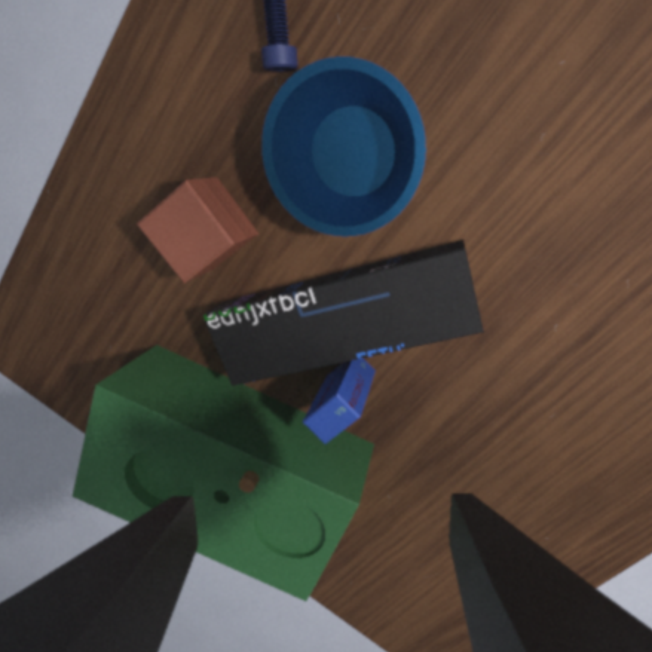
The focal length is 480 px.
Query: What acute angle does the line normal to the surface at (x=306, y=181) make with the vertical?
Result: 66°
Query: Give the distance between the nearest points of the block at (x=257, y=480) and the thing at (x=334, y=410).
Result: 0.02 meters
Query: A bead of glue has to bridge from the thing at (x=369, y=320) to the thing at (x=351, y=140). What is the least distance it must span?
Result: 0.02 meters
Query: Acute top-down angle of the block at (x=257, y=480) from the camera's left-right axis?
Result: 22°
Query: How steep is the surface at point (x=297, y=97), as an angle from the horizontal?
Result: 67°
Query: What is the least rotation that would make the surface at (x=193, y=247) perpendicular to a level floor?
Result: 90°
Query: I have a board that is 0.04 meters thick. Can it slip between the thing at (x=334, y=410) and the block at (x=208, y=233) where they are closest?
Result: yep
